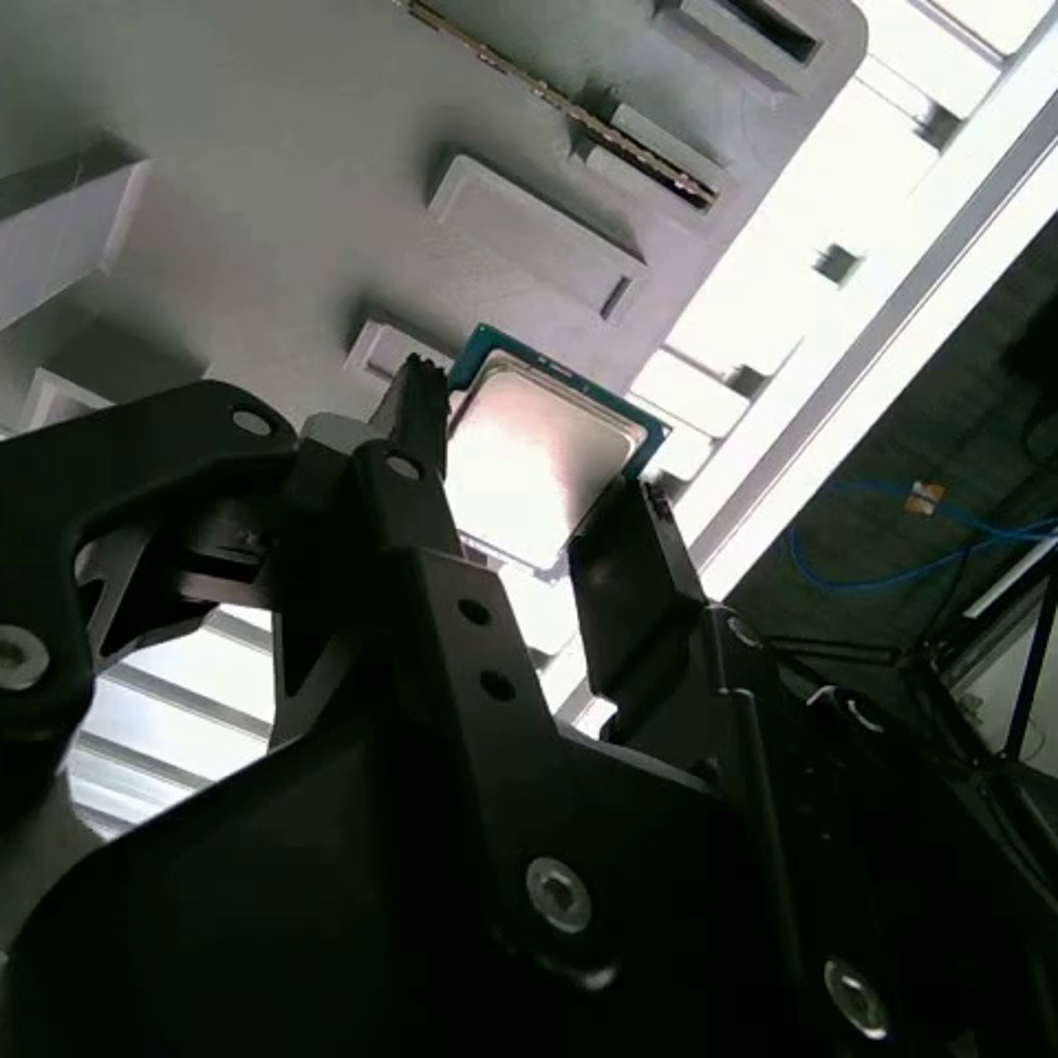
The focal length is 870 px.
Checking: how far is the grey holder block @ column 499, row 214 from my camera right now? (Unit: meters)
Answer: 0.218
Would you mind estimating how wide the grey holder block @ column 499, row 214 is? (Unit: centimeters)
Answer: 1.7
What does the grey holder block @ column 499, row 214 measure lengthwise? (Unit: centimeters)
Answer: 5.7
